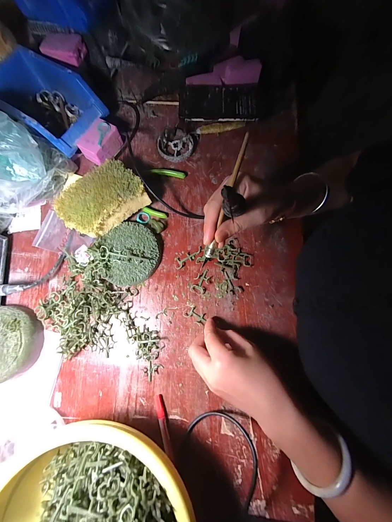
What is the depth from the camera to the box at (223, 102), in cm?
41.7
